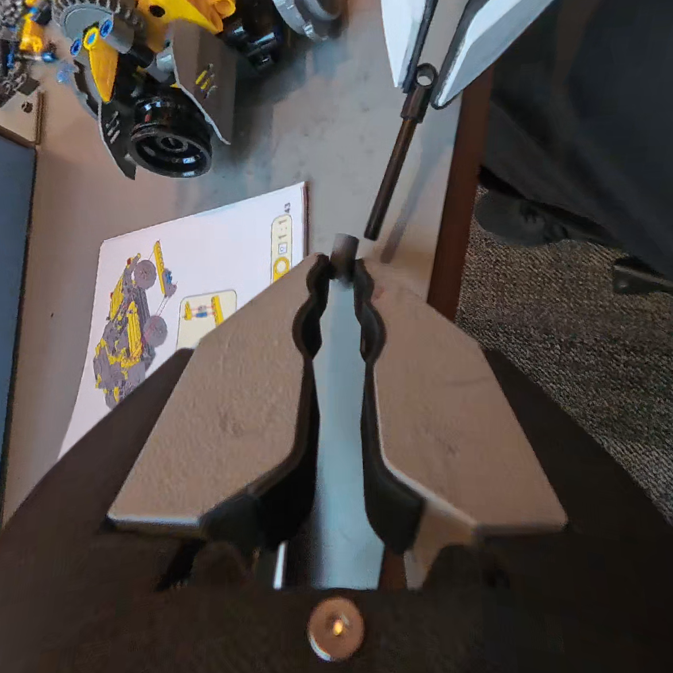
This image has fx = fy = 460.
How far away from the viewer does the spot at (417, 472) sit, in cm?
7 centimeters

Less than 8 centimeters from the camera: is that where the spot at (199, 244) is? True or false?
false

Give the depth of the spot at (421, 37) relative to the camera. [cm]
12 centimeters

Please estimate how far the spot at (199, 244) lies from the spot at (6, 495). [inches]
7 inches

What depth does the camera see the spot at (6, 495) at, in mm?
246 millimeters

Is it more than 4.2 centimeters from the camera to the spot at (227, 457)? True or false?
true

